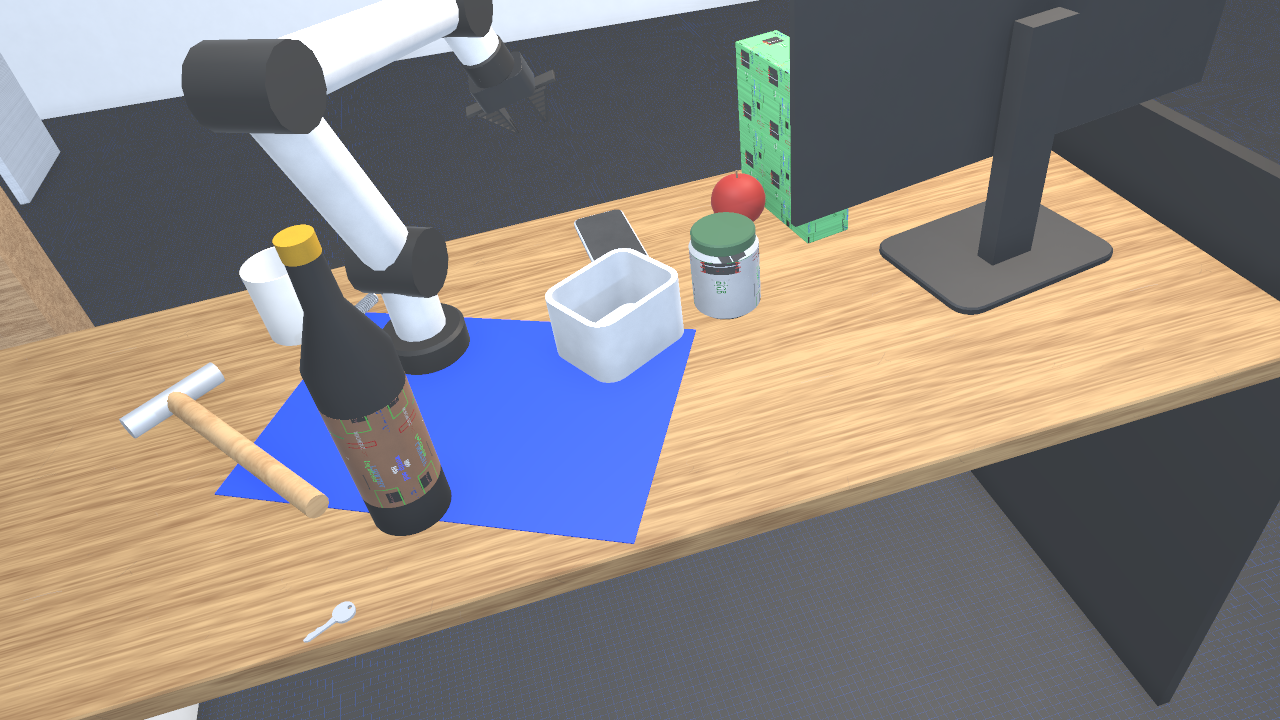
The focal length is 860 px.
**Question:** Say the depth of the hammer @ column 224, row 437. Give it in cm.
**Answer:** Roughly 88.8cm

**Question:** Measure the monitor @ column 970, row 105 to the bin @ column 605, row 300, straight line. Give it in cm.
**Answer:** Roughly 43.7cm

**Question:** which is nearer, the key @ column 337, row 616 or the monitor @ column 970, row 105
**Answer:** The key

